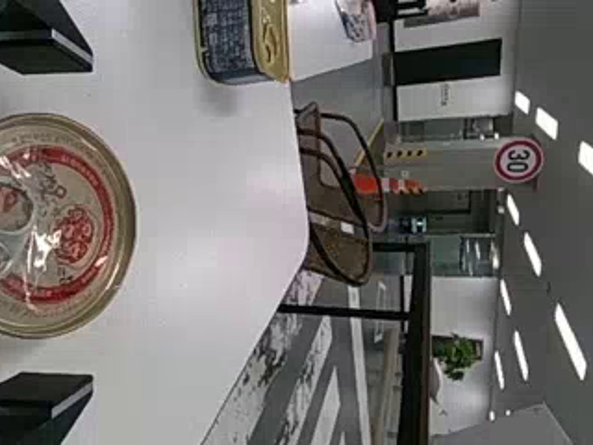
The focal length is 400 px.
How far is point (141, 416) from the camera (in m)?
0.22
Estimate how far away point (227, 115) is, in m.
0.32
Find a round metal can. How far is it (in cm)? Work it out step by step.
Pixel: (45, 208)
Endpoints: (44, 115), (44, 336)
Span in pixels = 336 - 115 = 221 px
Real span ≈ 7.5 cm
Depth = focal length * real span / span in pixels = 400 * 7.5 / 221 = 13.6 cm
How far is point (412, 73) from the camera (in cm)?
812.3
